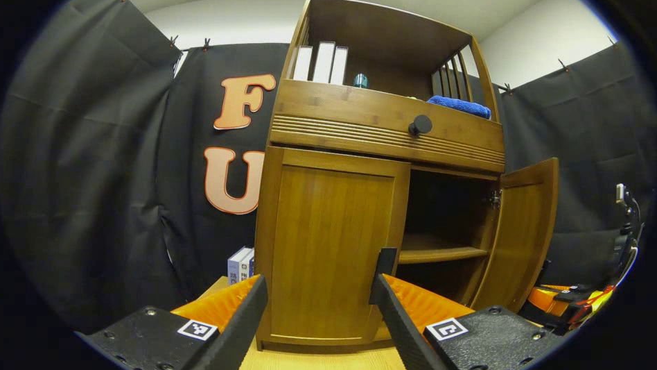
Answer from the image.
Find the depth of the black handle at 385,260. In cm, please. Number only. -> 38.4
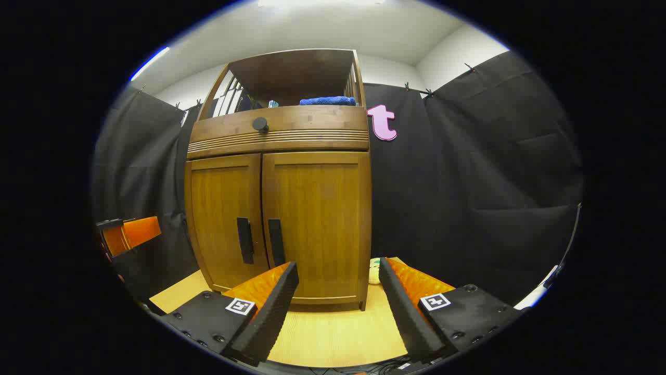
Find the depth of the curtain at 468,182. In cm, please. Number only. -> 78.7
